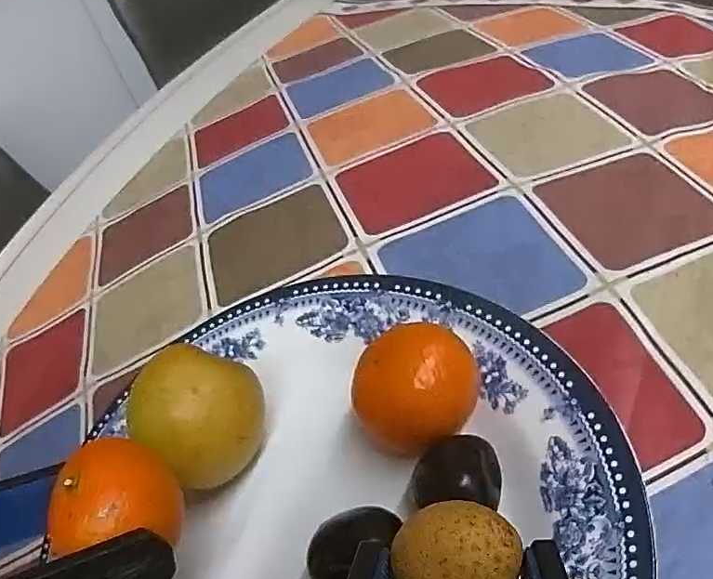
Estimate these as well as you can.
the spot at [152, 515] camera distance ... 0.141 m
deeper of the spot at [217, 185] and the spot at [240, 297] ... the spot at [217, 185]
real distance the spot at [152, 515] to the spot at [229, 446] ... 0.038 m
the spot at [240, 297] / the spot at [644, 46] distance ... 0.303 m
